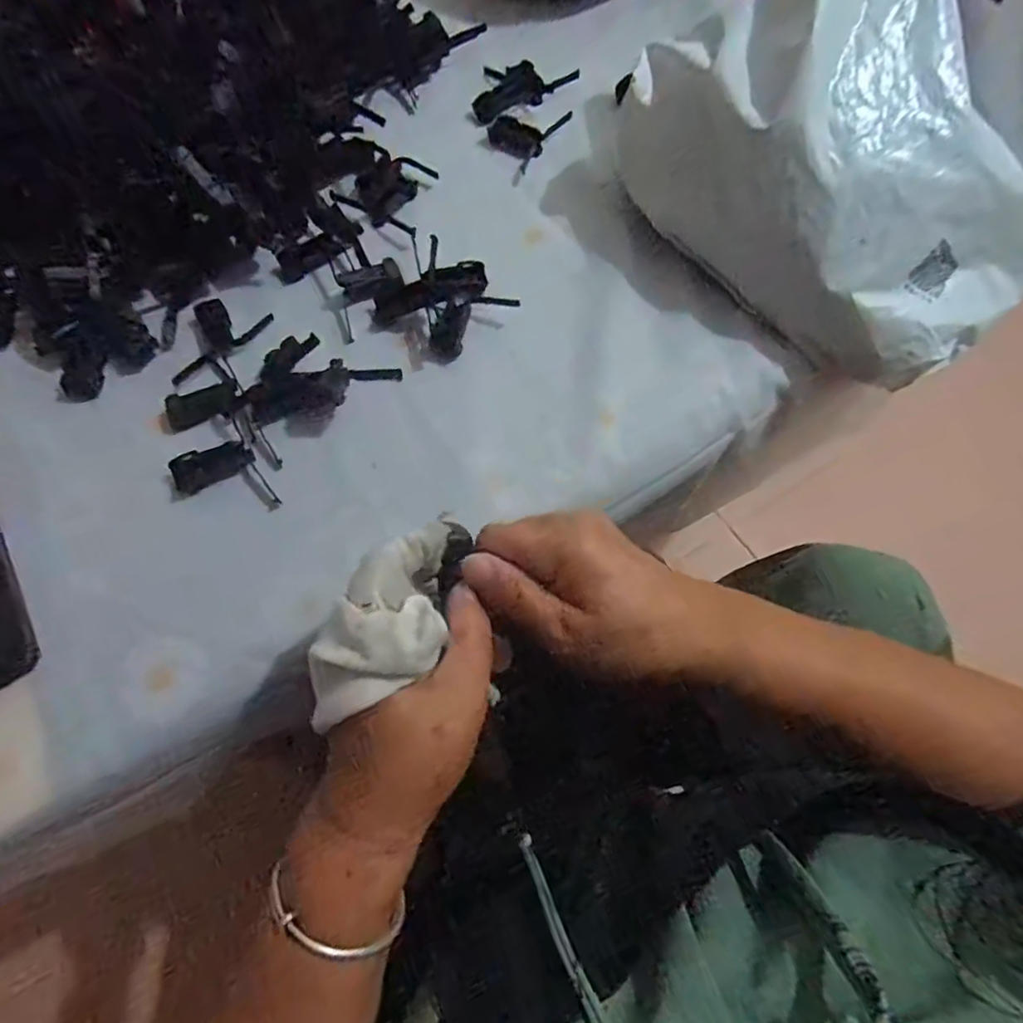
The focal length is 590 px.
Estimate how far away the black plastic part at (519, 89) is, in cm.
52.3
